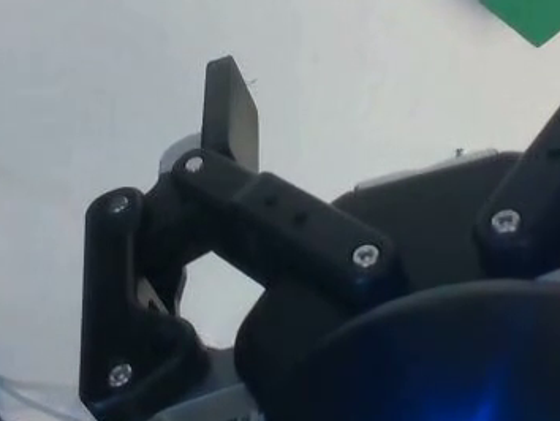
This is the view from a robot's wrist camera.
the spot at pixel (27, 45)–the spot at pixel (147, 56) distance (inches) = 3.0
the spot at pixel (15, 19)–the spot at pixel (484, 75) distance (inches) = 11.7
the spot at pixel (179, 3)–the spot at pixel (507, 95) distance (inches) = 8.7
sensor-to-spot at pixel (27, 45) distance (inches) = 23.8
the spot at pixel (389, 40) camera range (inches) = 23.5
the spot at pixel (507, 95) camera depth (inches) = 24.7
estimated depth of the spot at pixel (484, 75) (inches) = 24.2
sensor-to-spot at pixel (179, 3) distance (inches) = 22.8
